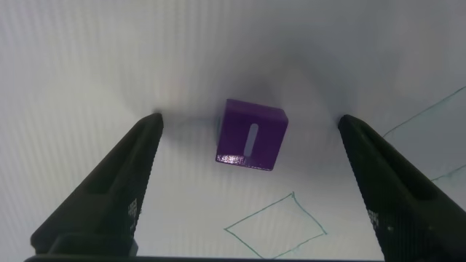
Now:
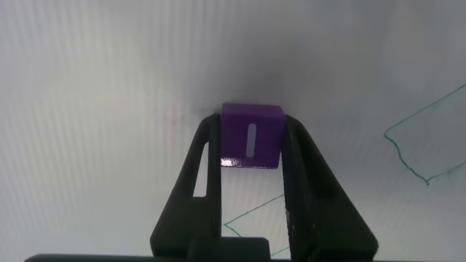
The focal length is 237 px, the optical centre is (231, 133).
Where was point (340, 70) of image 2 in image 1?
[336, 75]
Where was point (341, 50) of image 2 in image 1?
[336, 55]
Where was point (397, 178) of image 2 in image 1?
hidden
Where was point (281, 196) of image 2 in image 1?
[281, 200]
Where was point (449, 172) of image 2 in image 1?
[451, 174]
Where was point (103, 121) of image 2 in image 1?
[101, 131]
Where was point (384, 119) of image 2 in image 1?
[382, 123]
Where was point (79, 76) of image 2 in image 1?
[76, 87]
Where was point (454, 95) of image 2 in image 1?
[454, 97]
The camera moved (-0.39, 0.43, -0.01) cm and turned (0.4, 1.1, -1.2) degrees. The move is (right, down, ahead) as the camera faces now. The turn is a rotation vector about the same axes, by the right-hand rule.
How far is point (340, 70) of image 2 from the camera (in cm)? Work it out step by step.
Same point in image 1: (336, 75)
Lens distortion: small
Without the rotation = (336, 75) rotated by (-0.4, -1.1, 1.2) degrees = (332, 79)
Shift in y = 79 − 70 = 9 px, too small to triangulate
Depth by eye ≈ 11.4 cm
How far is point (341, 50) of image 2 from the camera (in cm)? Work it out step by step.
Same point in image 1: (336, 55)
Lens distortion: small
Without the rotation = (336, 55) rotated by (-0.4, -1.1, 1.2) degrees = (332, 60)
Shift in y = 60 − 50 = 10 px
Pixels from centre = 60 − 133 = -73 px
Depth = (focal length × move down − pixels from centre × move ahead) / shift = (237 × 0.43 − (-73) × (-0.01)) / 10 = (101.91 − 0.73) / 10 = 101.18 / 10 = 10.1 cm
